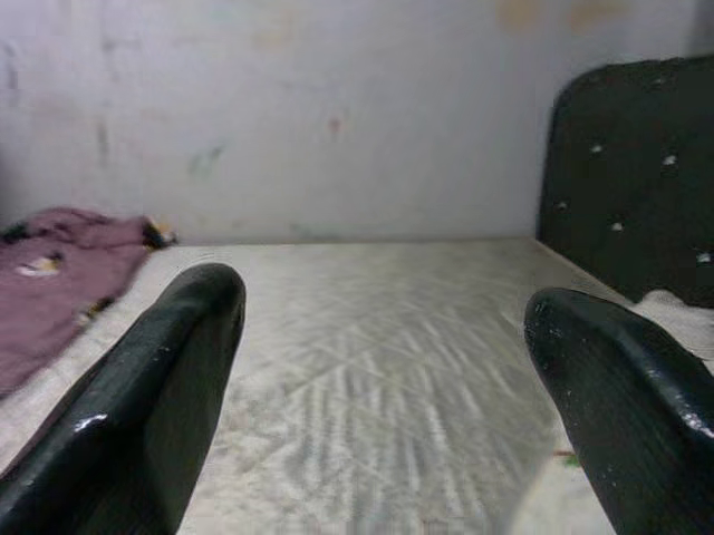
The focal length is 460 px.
Along the camera's optical axis, how much farther is the surface at <92, 223> than the surface at <167, 371>? Roughly is fine. -> 1.34 m.
Identify the one closer to the camera: the surface at <87, 308> or the surface at <465, 409>. -> The surface at <465, 409>.
From the camera's viewpoint, is the surface at <503, 371> closer in than the surface at <60, 303>? Write 1 for yes and 0 for no. -> 1
The surface at <195, 351> is how far from the camera? Roughly is fine. -> 0.07 m.
Can you estimate how far the surface at <87, 308> is from the surface at <503, 371>? Roughly is fine. -> 0.90 m.
distance from the surface at <92, 223> to the surface at <465, 409>? Roughly is fine. -> 1.26 m.
What is the direct line distance between the surface at <195, 351> and the surface at <167, 371>? Roughly is fine. -> 0.01 m.
